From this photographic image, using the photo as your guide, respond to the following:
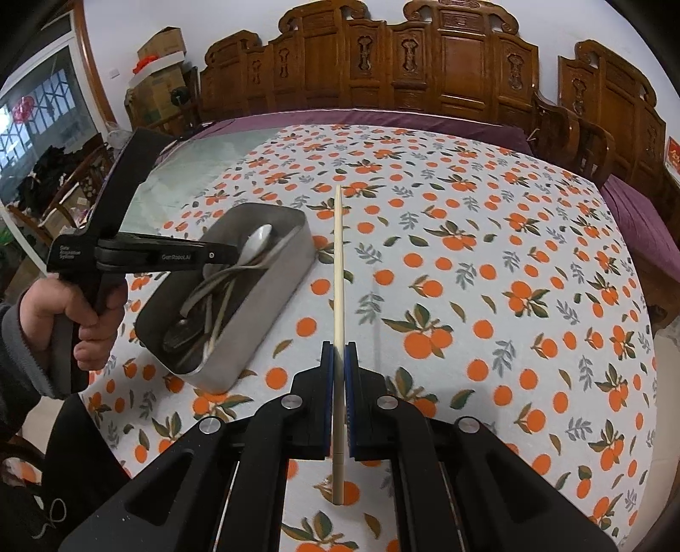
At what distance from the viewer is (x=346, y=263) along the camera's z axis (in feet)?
0.96

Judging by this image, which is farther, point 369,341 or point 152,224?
point 152,224

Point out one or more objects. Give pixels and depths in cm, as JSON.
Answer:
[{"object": "pale chopstick", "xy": [338, 272], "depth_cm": 14.9}, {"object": "orange-print tablecloth", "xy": [489, 255], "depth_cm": 27.3}]

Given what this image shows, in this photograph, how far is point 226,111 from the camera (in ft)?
4.61

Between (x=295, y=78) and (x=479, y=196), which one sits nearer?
(x=479, y=196)

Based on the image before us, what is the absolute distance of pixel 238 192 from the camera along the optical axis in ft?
1.45

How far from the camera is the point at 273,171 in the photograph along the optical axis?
0.47 meters

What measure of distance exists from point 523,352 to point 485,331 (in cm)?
4.6

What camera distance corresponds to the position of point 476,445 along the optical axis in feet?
0.18

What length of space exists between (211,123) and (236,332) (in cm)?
193.0

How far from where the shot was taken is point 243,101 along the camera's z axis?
4.310 feet

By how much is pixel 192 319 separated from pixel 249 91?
1.67m

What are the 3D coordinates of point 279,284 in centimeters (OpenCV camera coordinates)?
(-5.7, -0.2, 24.7)

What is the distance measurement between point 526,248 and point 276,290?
1.008 feet

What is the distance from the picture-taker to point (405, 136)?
0.51 m

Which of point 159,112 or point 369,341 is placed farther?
point 159,112

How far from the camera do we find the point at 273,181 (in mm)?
443

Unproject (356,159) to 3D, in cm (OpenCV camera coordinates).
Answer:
(3.5, -24.1, 45.4)
